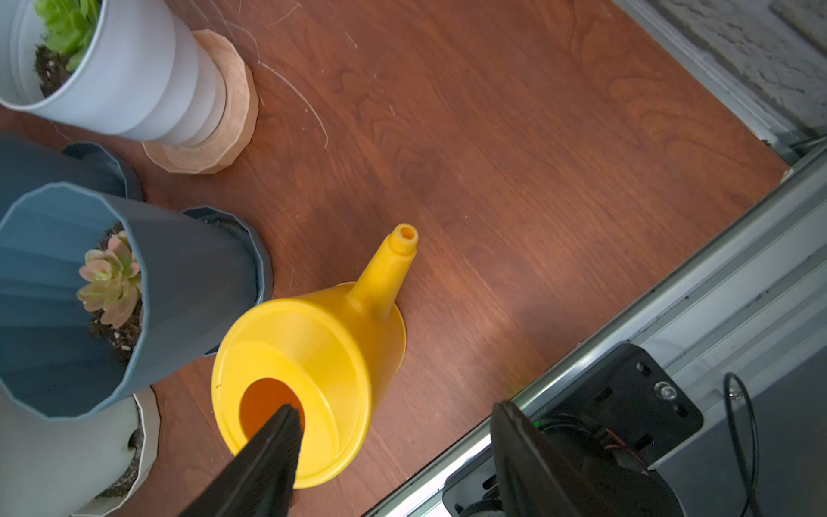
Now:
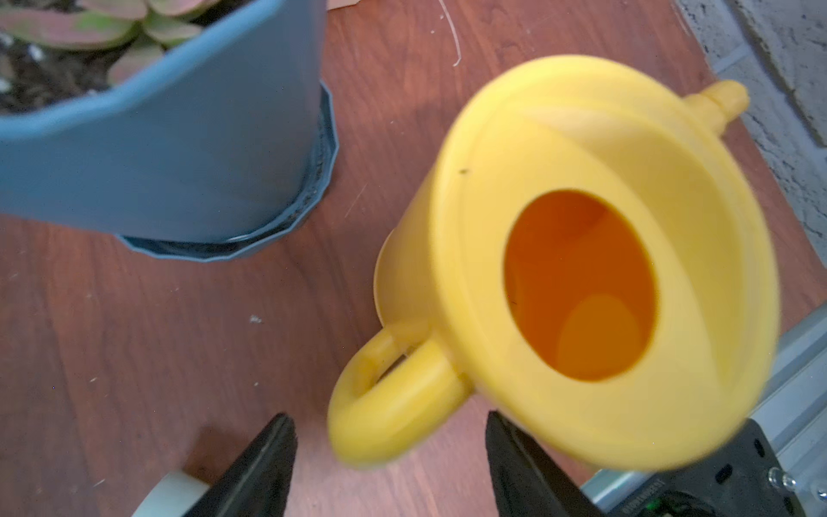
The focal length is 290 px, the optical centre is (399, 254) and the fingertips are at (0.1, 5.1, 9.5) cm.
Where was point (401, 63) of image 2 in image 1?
[290, 168]
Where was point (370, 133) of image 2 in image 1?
[287, 230]
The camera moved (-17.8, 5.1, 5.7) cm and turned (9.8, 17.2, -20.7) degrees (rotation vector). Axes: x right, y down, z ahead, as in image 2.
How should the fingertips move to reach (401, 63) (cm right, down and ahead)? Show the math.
In image 1: (290, 168)
Lens distortion: small
With the camera's turn undone = (290, 168) rotated by (-9.8, -17.2, 20.7) degrees = (221, 158)
Shift in x = 221 - 401 = -180 px
Pixels from centre = 221 - 399 = -178 px
Depth = (focal length * move right - pixels from centre * move ahead) / shift = (290 * (-17.8) - (-178) * 5.7) / (-180) = (-5162 - (-1014.6)) / (-180) = -4147.4 / (-180) = 23.0 cm
Right of the camera ≈ 0.2 cm
Down from the camera ≈ -14.0 cm
Offset = (right, down, depth) - fingertips = (0.2, -14.0, 23.0) - (0.1, 5.1, 9.5) = (0.1, -19.1, 13.5) cm
Between the fingers? no
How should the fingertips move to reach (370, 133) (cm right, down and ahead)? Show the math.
In image 1: (287, 230)
Lens distortion: small
With the camera's turn undone = (287, 230) rotated by (-9.8, -17.2, 20.7) degrees = (185, 217)
Shift in x = 185 - 370 = -185 px
Pixels from centre = 185 - 399 = -214 px
Depth = (focal length * move right - pixels from centre * move ahead) / shift = (290 * (-17.8) - (-214) * 5.7) / (-185) = (-5162 - (-1219.8)) / (-185) = -3942.2 / (-185) = 21.3 cm
Right of the camera ≈ -2.1 cm
Down from the camera ≈ -8.2 cm
Offset = (right, down, depth) - fingertips = (-2.1, -8.2, 21.3) - (0.1, 5.1, 9.5) = (-2.2, -13.3, 11.8) cm
Between the fingers? no
